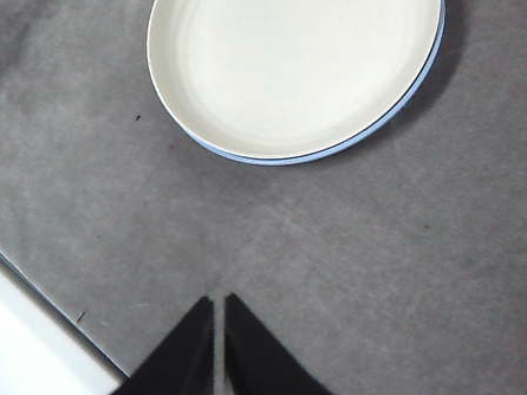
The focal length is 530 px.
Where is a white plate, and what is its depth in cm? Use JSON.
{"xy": [297, 18], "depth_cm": 39.2}
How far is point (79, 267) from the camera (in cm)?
39.9
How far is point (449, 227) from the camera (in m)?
0.31
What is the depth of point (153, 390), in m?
0.08
